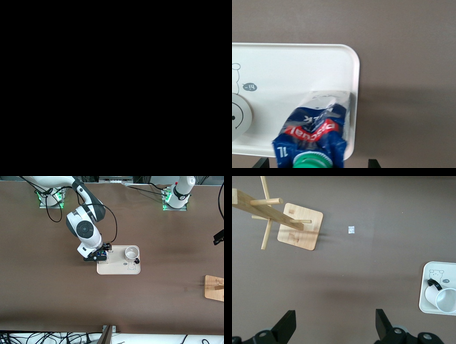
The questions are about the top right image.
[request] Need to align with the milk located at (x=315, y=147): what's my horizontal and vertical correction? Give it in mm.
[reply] left by 2 millimeters and up by 27 millimeters
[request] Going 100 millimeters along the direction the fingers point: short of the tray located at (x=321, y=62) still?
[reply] yes
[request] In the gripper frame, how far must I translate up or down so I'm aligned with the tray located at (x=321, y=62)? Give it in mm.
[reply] up by 114 millimeters
